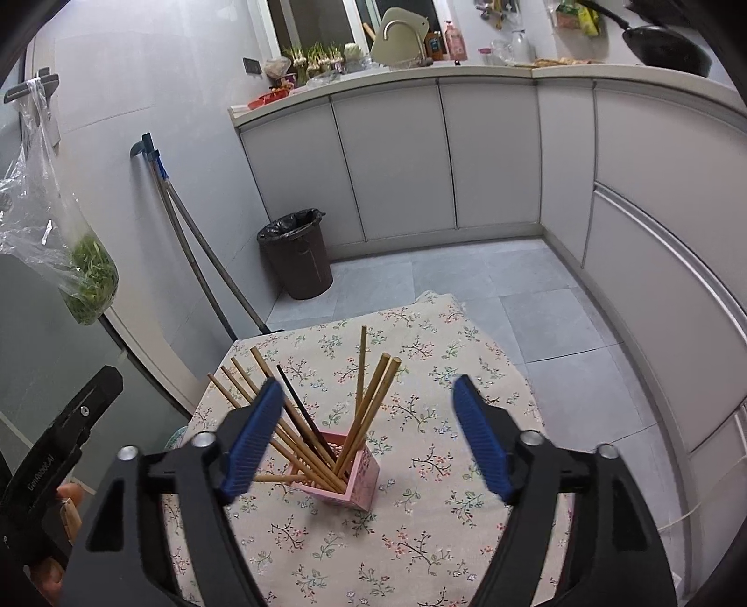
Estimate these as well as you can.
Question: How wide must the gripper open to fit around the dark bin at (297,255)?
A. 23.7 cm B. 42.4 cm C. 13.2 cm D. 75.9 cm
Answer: A.

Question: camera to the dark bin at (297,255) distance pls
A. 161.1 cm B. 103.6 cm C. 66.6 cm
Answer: B.

